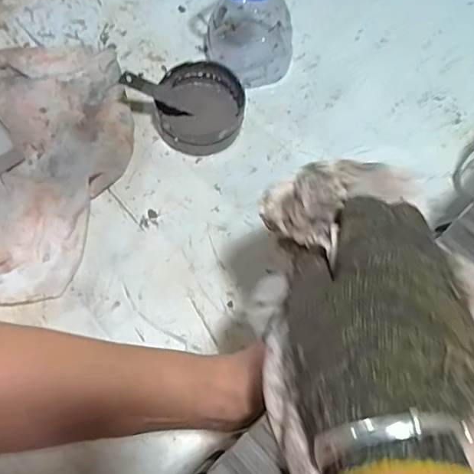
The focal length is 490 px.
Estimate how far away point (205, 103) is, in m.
0.493
